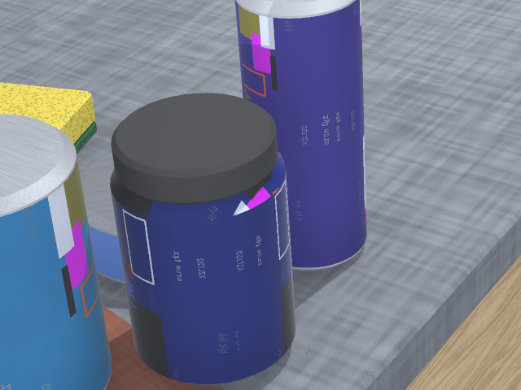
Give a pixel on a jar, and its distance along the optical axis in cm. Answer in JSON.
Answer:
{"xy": [204, 237], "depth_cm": 45.9}

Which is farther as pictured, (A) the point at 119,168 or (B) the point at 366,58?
(B) the point at 366,58

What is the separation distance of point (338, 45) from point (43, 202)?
146 millimetres

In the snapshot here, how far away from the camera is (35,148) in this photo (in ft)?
1.503

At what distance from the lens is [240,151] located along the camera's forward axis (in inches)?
18.01

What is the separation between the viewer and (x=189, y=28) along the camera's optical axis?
805 mm

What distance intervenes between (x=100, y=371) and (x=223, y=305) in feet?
0.196

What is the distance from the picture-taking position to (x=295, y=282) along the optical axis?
56.4 centimetres

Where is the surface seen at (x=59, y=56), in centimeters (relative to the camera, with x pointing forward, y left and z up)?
(78.2, 12.7, 8.8)

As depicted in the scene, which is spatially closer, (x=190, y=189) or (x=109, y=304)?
(x=190, y=189)

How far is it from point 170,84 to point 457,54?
0.174 m

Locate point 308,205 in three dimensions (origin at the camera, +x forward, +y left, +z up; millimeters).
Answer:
(546, -21, -4)

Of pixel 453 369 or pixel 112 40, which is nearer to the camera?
pixel 112 40

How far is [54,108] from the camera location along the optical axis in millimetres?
669

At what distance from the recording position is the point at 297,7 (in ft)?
1.635

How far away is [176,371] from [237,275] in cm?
5.4

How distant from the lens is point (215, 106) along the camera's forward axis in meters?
0.489

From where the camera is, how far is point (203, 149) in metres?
0.461
